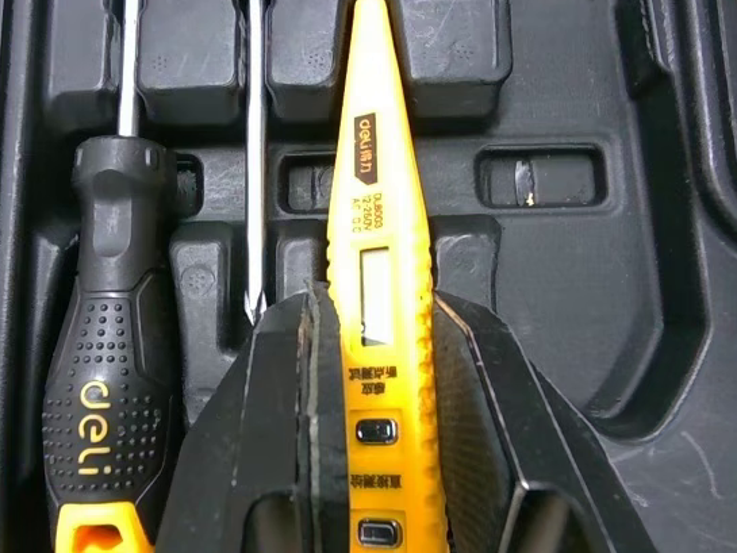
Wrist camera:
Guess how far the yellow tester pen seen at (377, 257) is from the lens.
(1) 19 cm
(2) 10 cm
2

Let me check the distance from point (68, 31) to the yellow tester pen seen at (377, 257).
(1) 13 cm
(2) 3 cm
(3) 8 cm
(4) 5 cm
3

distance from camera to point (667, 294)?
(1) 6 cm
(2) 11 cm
2

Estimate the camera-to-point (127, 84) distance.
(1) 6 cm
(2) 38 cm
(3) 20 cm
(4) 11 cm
4

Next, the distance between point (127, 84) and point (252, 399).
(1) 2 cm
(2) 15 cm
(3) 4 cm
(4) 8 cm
4

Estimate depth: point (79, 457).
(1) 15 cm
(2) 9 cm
2

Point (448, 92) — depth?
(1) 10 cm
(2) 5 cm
1

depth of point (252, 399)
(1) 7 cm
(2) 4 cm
1

